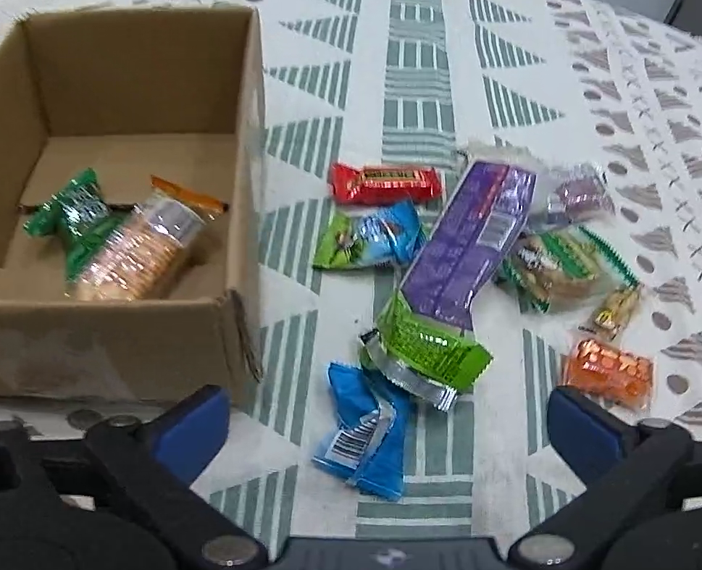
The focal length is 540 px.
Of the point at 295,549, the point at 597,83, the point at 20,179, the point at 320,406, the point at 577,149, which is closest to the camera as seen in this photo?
the point at 295,549

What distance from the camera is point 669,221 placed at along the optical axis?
369mm

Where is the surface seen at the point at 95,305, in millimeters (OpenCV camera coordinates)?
(-82, 7, 160)

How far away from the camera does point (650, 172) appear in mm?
397

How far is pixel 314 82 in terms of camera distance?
0.409m

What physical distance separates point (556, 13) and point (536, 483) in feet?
1.695

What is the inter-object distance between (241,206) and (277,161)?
0.162 metres

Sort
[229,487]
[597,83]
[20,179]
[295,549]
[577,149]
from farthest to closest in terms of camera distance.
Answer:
1. [597,83]
2. [577,149]
3. [20,179]
4. [229,487]
5. [295,549]

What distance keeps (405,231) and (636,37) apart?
459mm

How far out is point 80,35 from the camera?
0.274 metres

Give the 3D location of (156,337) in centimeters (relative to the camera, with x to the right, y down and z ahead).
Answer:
(-6.7, 1.8, 17.7)

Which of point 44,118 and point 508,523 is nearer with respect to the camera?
point 508,523

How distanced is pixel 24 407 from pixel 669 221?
0.450 meters

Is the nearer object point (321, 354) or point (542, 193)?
point (321, 354)

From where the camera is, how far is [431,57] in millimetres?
446

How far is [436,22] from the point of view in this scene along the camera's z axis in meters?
0.483

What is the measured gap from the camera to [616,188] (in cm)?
38.0

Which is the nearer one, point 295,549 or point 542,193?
point 295,549

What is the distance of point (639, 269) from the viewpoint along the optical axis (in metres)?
0.338

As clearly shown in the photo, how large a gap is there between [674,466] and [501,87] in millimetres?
419

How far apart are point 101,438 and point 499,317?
24.9 cm

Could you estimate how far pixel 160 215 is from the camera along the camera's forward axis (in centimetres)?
26.3

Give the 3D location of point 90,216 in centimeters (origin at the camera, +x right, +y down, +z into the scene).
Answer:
(-13.9, -3.5, 26.1)
